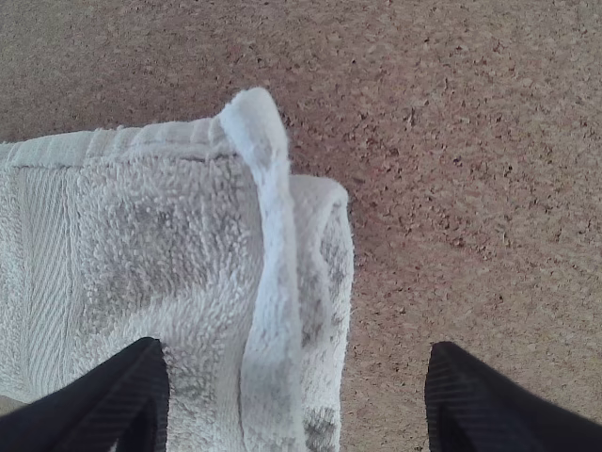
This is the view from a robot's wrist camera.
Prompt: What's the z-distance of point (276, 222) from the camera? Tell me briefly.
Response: Point (276, 222) appears at a camera distance of 10.7cm.

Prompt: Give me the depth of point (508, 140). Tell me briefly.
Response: Looking through the camera, point (508, 140) is about 10.8cm away.

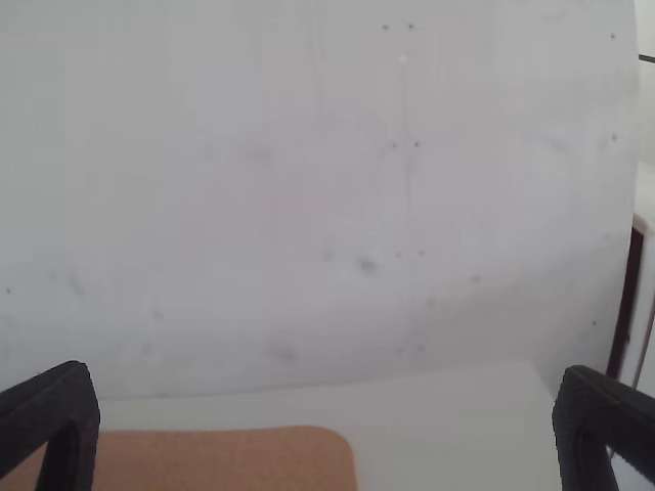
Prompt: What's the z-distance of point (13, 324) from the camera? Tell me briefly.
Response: Point (13, 324) appears at a camera distance of 77.3cm.

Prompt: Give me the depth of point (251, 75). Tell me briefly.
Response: Looking through the camera, point (251, 75) is about 65.7cm away.

